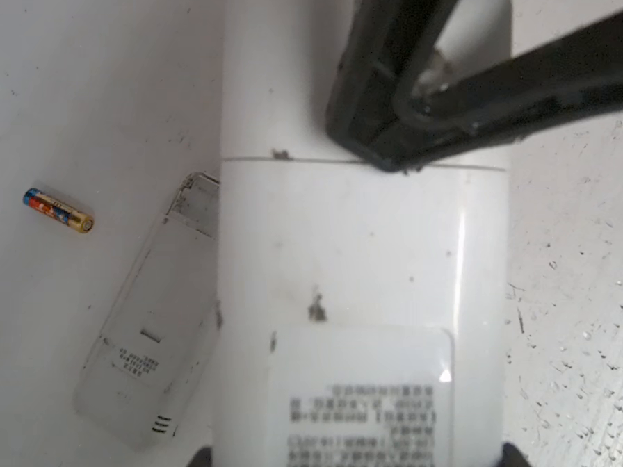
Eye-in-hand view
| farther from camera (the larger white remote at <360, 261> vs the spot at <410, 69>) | larger white remote at <360, 261> |
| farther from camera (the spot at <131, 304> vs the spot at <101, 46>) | spot at <101, 46> |
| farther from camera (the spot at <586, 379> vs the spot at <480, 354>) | spot at <586, 379> |
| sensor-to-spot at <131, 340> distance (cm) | 25.3 |
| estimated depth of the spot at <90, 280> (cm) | 28.1 |
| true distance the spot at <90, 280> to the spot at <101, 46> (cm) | 13.7 |
